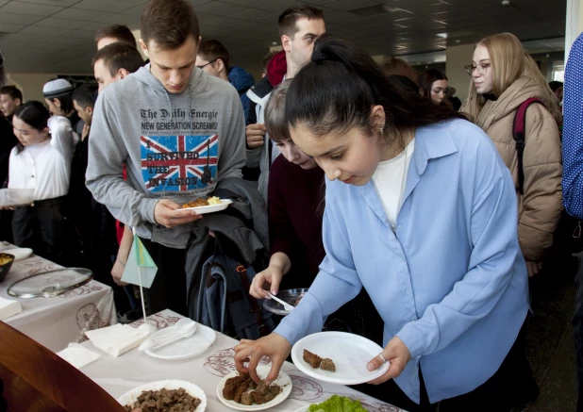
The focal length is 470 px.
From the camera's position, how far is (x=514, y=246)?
1095mm

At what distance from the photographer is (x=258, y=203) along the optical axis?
1.89 meters

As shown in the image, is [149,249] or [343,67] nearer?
[343,67]

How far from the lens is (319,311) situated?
1.21 metres

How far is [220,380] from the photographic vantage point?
1154 millimetres

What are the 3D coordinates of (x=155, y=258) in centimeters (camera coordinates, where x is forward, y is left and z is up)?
(186, 54, -21)

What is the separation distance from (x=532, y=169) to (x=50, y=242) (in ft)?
9.60

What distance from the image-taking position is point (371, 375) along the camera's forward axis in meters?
0.95

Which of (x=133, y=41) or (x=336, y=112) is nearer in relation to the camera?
(x=336, y=112)

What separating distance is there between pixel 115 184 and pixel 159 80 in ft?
1.43

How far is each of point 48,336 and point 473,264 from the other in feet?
4.65

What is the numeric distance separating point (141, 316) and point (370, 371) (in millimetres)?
1764

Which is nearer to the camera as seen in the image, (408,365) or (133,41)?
(408,365)

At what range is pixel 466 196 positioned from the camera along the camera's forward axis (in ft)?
3.57

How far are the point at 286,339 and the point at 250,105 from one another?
1769 millimetres

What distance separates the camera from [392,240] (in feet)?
3.73

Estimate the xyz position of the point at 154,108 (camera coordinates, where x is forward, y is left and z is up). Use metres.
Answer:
(1.81, 0.53, 0.38)

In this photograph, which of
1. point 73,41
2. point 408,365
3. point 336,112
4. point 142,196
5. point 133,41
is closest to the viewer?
point 336,112

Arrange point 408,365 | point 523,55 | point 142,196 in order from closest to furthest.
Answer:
point 408,365 → point 142,196 → point 523,55

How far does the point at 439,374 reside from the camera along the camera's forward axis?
119cm

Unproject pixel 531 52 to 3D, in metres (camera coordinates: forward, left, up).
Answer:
(14.39, -7.39, 4.73)

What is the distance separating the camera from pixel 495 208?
3.48ft

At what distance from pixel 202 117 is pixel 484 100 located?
1660 mm
